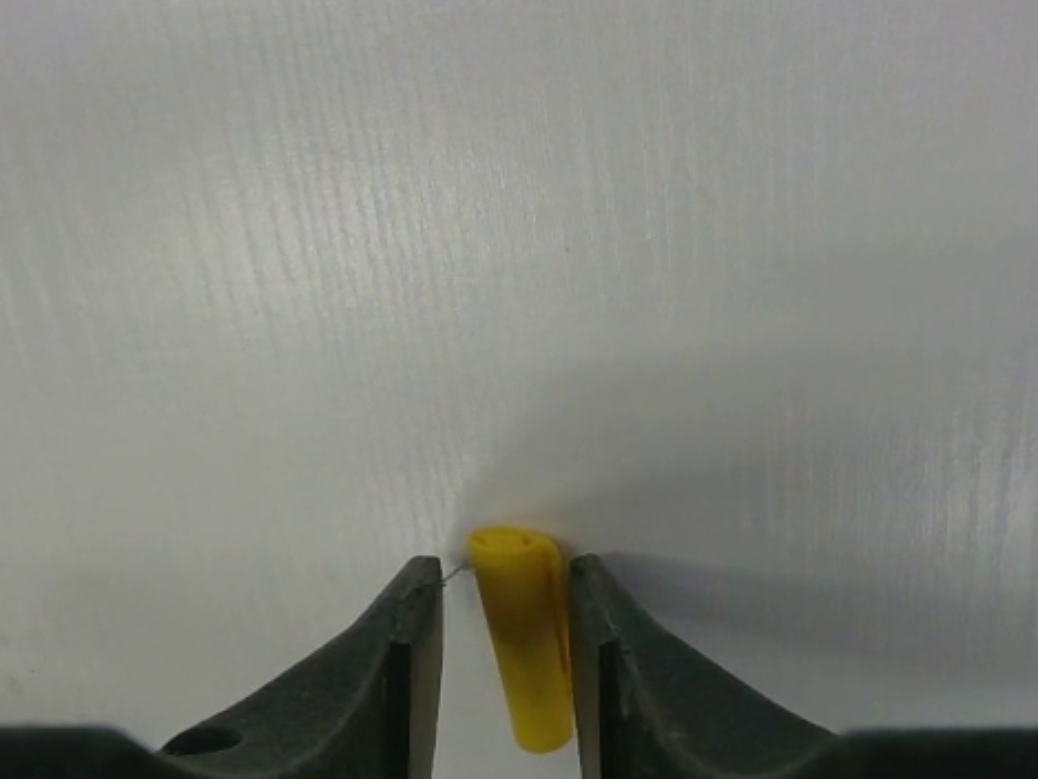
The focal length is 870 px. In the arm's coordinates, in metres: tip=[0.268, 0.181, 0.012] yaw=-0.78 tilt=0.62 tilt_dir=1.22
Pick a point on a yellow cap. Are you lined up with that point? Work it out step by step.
Yellow cap: pixel (521, 649)
Spot straight below the gripper: (505, 575)
Offset right in the picture ~ 0.005 m
Offset up in the picture ~ -0.011 m
Picture right, in the arm's axes = (cos(yaw), sin(yaw)) = (cos(-0.78), sin(-0.78)) = (0.711, -0.703)
Picture up, in the arm's axes = (-sin(yaw), cos(yaw)) = (0.703, 0.711)
Move = offset right * picture right + offset up * picture up = 0.005 * (0.711, -0.703) + (-0.011) * (0.703, 0.711) = (-0.004, -0.011) m
Goal = tip + move = (0.268, 0.181) + (-0.004, -0.011) = (0.264, 0.170) m
Distance to move = sqrt((-0.004)**2 + (-0.011)**2) = 0.012 m
Lined up (within 0.02 m)? 0.012 < 0.02, so yes
